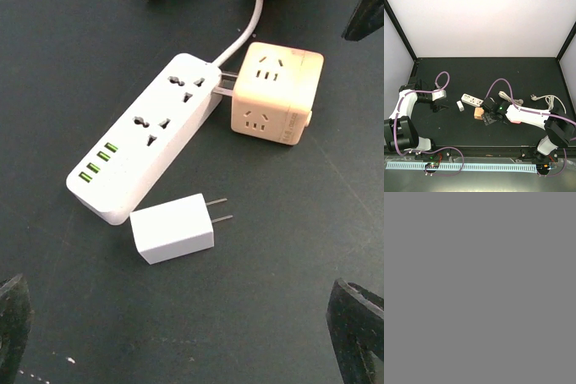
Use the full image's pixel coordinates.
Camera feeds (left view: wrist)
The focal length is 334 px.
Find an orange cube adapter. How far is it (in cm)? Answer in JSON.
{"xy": [276, 95], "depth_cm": 23.7}
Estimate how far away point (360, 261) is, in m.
0.238
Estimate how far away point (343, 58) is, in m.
0.313
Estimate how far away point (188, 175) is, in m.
0.281
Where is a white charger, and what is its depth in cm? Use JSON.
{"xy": [171, 227], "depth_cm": 21.4}
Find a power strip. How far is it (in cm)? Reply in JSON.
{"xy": [148, 146], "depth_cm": 26.3}
